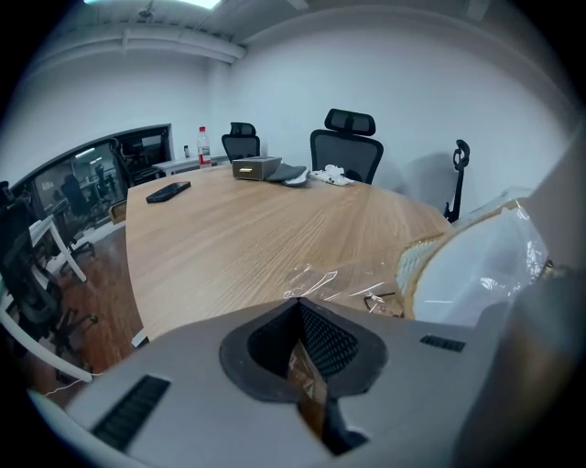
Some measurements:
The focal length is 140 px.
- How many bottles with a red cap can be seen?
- There is one bottle with a red cap.
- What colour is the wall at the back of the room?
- The wall at the back is white.
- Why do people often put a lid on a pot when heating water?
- A lid keeps heat and steam in, so the water boils sooner.
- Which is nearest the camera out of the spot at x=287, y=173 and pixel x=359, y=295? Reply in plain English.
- Of the spot at x=287, y=173 and pixel x=359, y=295, the lower depth value goes to pixel x=359, y=295.
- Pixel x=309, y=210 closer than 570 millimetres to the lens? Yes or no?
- yes
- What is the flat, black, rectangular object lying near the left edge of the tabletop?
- It looks like a mobile phone.
